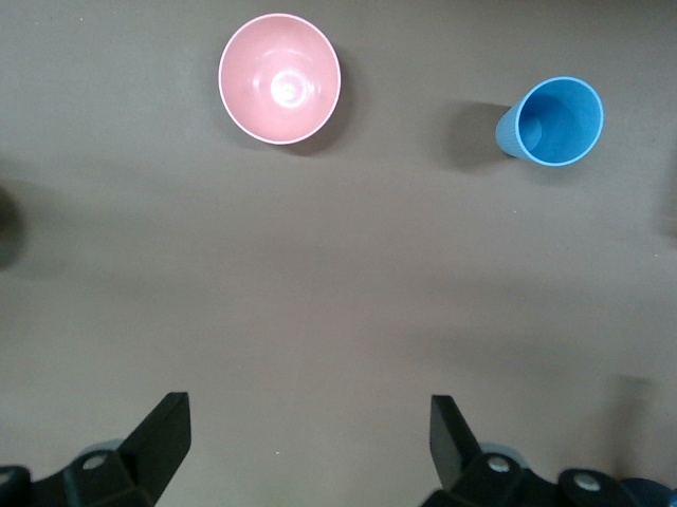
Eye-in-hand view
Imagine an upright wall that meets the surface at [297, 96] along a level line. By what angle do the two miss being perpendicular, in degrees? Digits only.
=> 5
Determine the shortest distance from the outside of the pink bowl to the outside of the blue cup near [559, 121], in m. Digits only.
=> 0.176
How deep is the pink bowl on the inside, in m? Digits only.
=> 0.045
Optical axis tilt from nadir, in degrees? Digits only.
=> 12
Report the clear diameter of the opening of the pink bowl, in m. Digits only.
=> 0.125
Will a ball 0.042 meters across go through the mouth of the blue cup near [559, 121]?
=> Yes.
